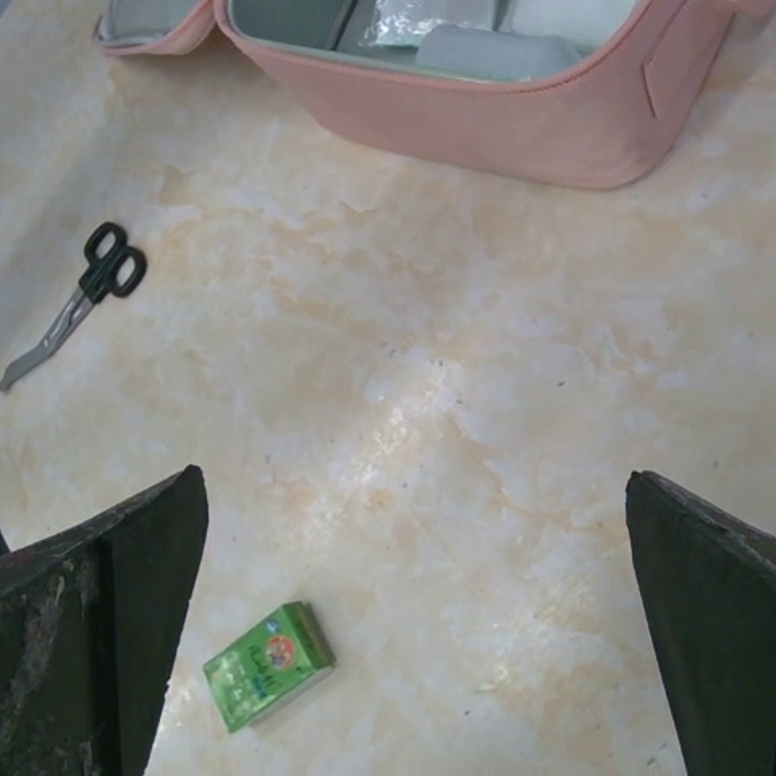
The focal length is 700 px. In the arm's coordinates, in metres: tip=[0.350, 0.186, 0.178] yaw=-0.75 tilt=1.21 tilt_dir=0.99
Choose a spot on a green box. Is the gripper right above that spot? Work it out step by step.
Green box: pixel (278, 658)
Spot straight below the gripper: (579, 550)
Gap right in the image ≈ -0.140 m
Gap up in the image ≈ -0.045 m
Image right, in the arm's axes = (cos(yaw), sin(yaw)) = (cos(-0.75), sin(-0.75)) = (0.732, -0.682)
Image up, in the arm's axes = (-sin(yaw), cos(yaw)) = (0.682, 0.732)
Move = gap right × image right + gap up × image up = -0.140 × (0.732, -0.682) + (-0.045) × (0.682, 0.732) = (-0.133, 0.063) m
Goal = tip + move = (0.350, 0.186) + (-0.133, 0.063) = (0.217, 0.249) m
Distance to move = √((-0.133)² + 0.063²) = 0.147 m
Lined up (within 0.02 m)? 0.147 ≥ 0.02, so no
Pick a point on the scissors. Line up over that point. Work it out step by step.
Scissors: pixel (107, 251)
Spot straight below the gripper: (579, 550)
Gap right in the image ≈ -0.306 m
Gap up in the image ≈ 0.207 m
Image right, in the arm's axes = (cos(yaw), sin(yaw)) = (cos(-0.75), sin(-0.75)) = (0.732, -0.682)
Image up, in the arm's axes = (-sin(yaw), cos(yaw)) = (0.682, 0.732)
Move = gap right × image right + gap up × image up = -0.306 × (0.732, -0.682) + 0.207 × (0.682, 0.732) = (-0.083, 0.360) m
Goal = tip + move = (0.350, 0.186) + (-0.083, 0.360) = (0.267, 0.546) m
Distance to move = √((-0.083)² + 0.360²) = 0.369 m
Already lined up (within 0.02 m)? 0.369 ≥ 0.02, so no
